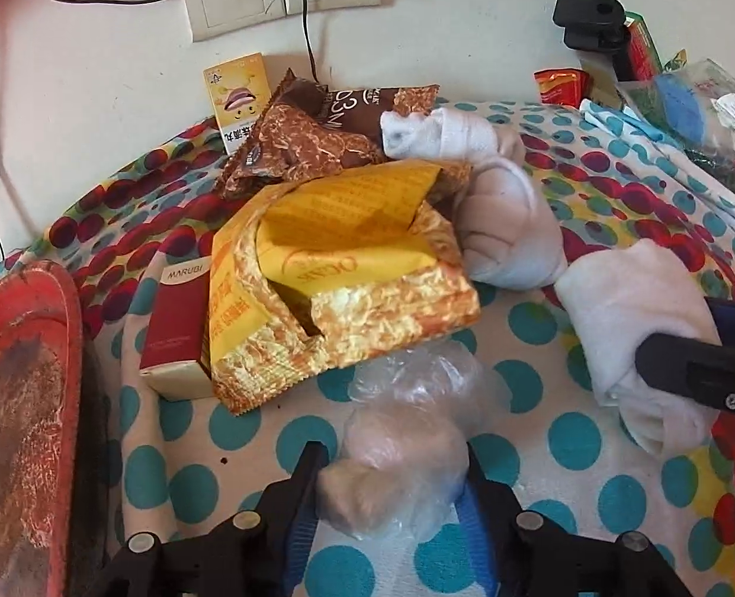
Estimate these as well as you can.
Prompt: At what distance from the camera does the surface at (240, 531) appear? Say it as you would aloud.
Response: sixty-five millimetres

Prompt: Please determine how far apart the opened yellow snack bag @ (333, 282) and the brown snack wrapper @ (305, 140) are. Say it as you would aloud.
Response: one hundred twenty-nine millimetres

Prompt: Give me the depth of the surface at (321, 491). Say it as you would aloud.
Response: eighty-eight millimetres

Prompt: How far is the dark red box @ (176, 323) from me, looking through this camera? Say it as you would aloud.
Response: one hundred sixteen millimetres

Prompt: Is the opened yellow snack bag @ (333, 282) nearer the camera than the small yellow box @ (236, 99) is? (yes/no)
Response: yes

Prompt: Which is the far one, the brown snack wrapper @ (305, 140) or the surface at (326, 487)?
Response: the brown snack wrapper @ (305, 140)

